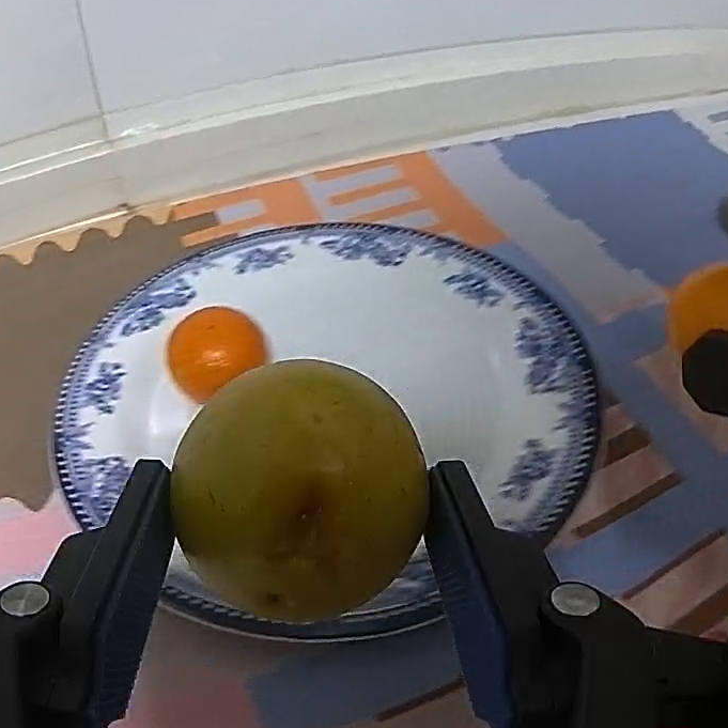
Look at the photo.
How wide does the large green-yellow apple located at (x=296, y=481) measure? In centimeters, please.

4.2 cm

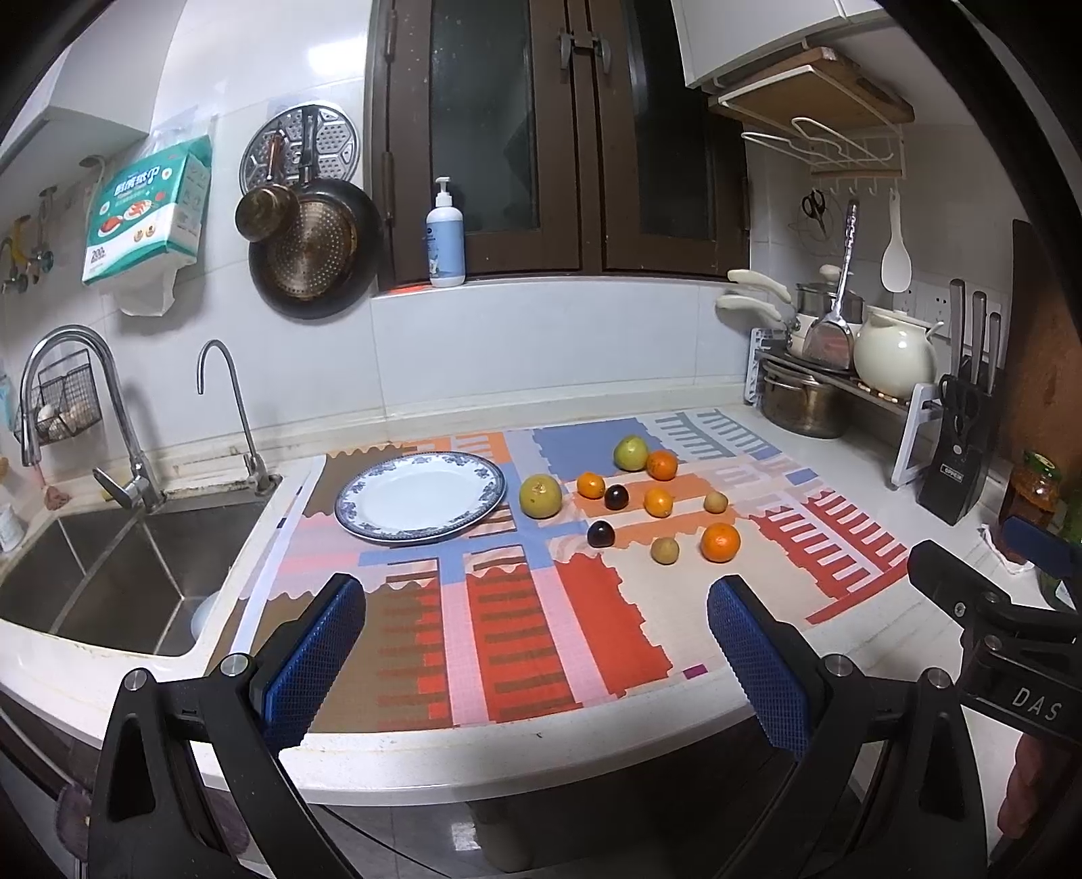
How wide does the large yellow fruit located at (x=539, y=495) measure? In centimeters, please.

4.6 cm

